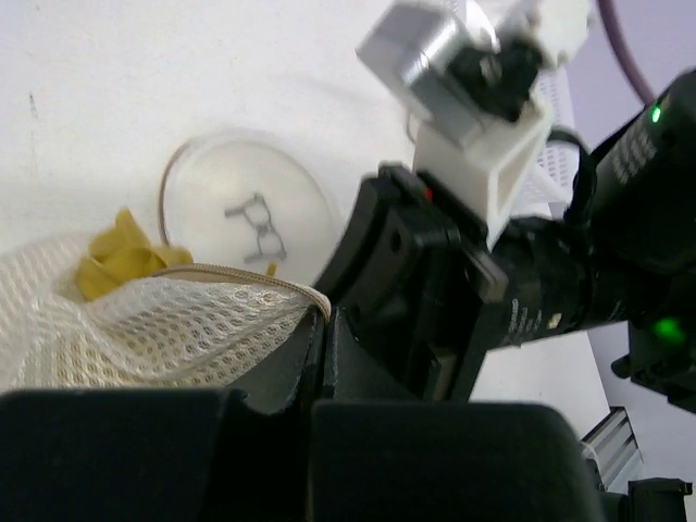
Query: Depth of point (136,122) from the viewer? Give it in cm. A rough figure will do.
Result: ~29 cm.
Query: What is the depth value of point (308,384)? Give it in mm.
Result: ~81 mm.
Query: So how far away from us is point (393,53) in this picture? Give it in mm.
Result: ~129 mm.
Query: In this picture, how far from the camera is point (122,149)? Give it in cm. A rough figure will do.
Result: ~28 cm.
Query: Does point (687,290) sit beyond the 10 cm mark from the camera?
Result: Yes.
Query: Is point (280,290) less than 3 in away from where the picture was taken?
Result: No.
